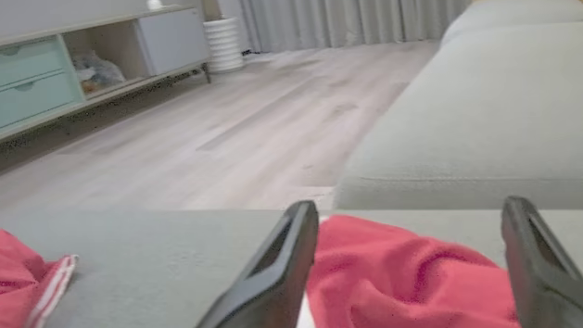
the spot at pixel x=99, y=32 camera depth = 108.4 inches
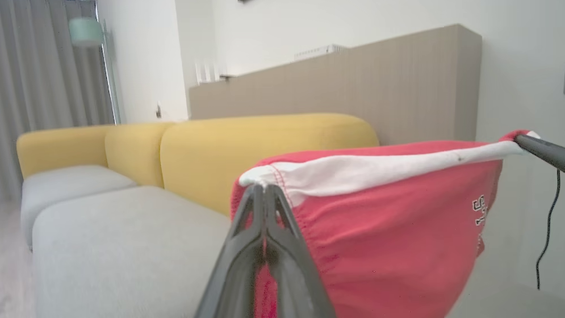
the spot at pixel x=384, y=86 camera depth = 35.1 inches
